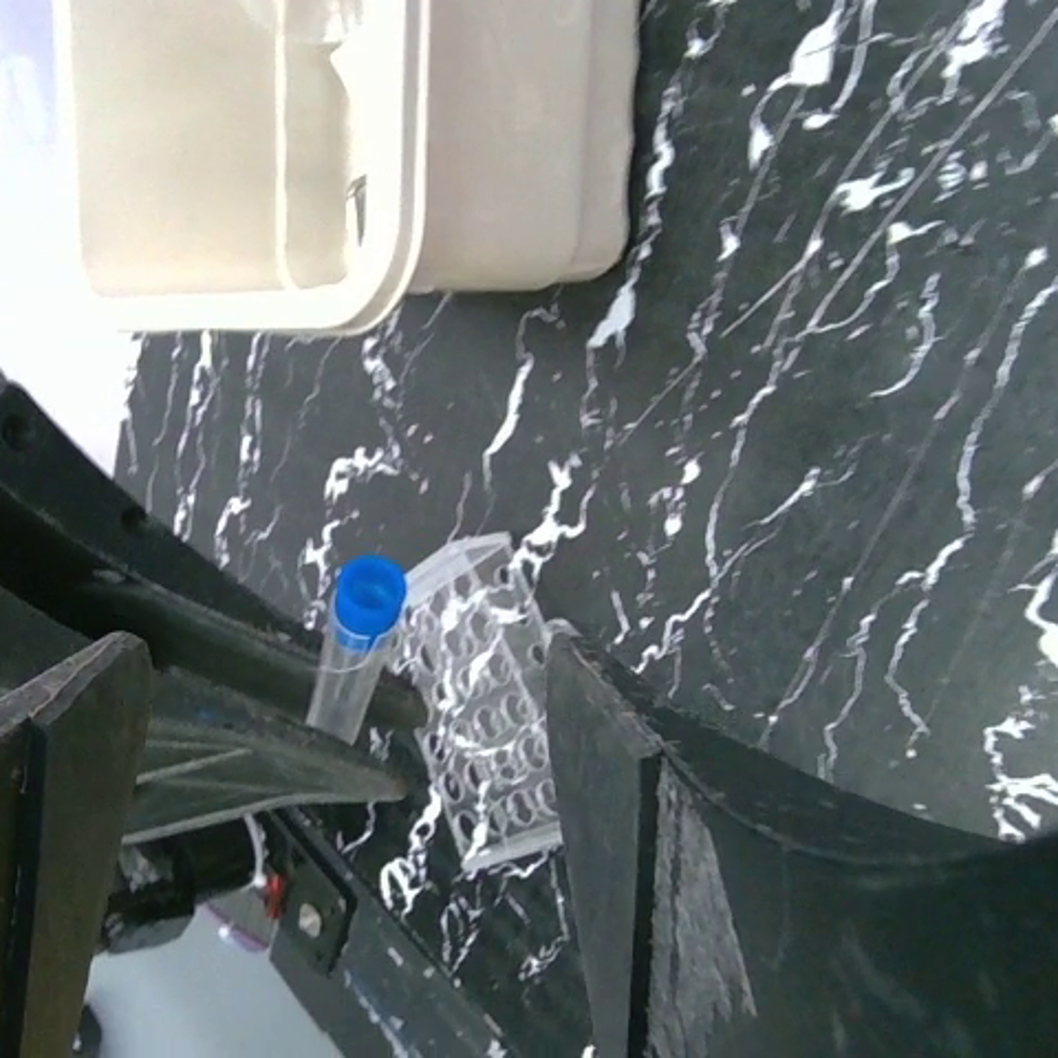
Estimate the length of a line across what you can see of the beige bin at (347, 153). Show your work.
Physical span ≈ 22.5 cm
Edge pixels: (78, 166), (627, 166)
Span in pixels = 627 - 78 = 549 px
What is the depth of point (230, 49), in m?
0.430
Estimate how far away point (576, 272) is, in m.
0.361
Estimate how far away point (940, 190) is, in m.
0.287
